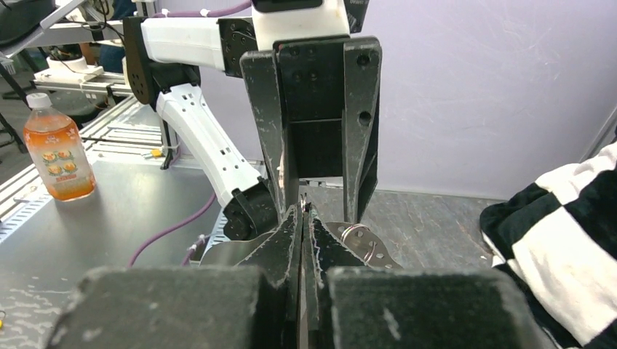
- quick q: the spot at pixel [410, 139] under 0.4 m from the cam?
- no
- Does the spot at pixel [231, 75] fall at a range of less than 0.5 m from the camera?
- yes
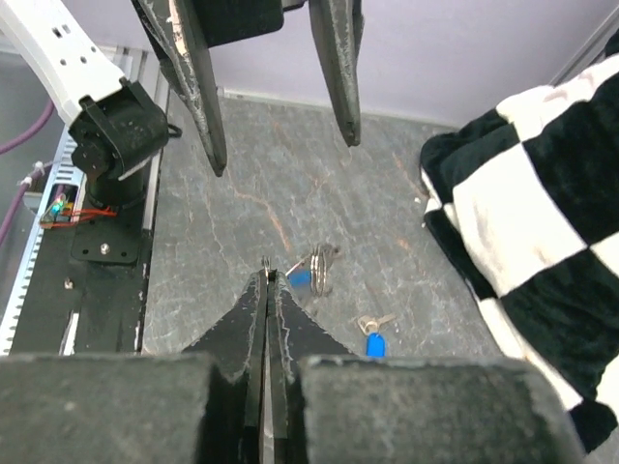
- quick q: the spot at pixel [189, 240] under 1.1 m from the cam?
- yes
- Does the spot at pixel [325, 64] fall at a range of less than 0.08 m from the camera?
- no
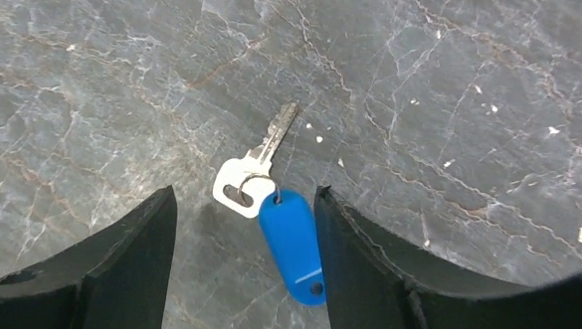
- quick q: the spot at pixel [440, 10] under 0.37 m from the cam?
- yes
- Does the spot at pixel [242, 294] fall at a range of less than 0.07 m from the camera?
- no
